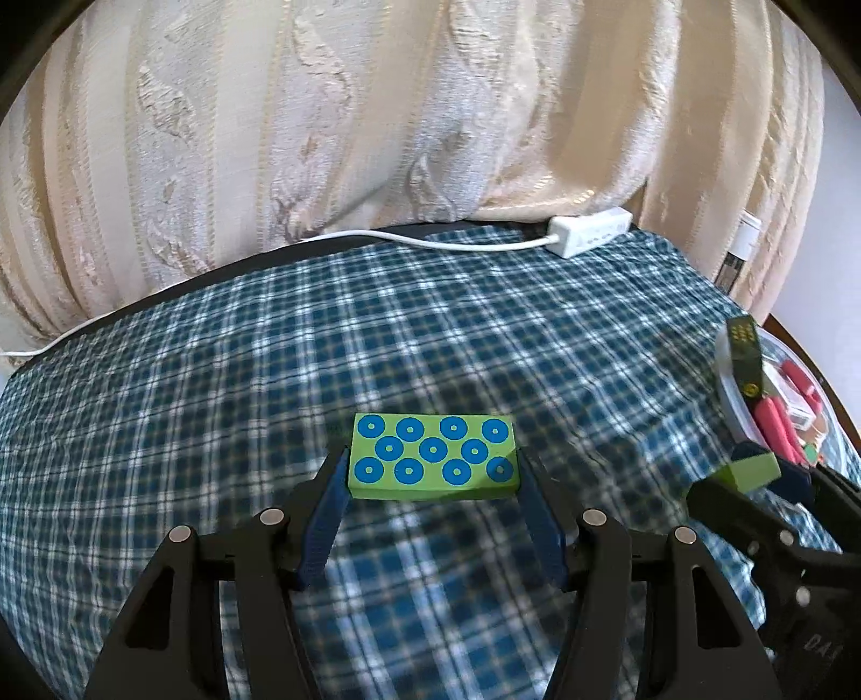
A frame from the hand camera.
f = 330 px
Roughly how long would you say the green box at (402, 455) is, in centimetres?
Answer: About 5.8 centimeters
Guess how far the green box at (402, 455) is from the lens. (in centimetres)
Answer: About 11.0 centimeters
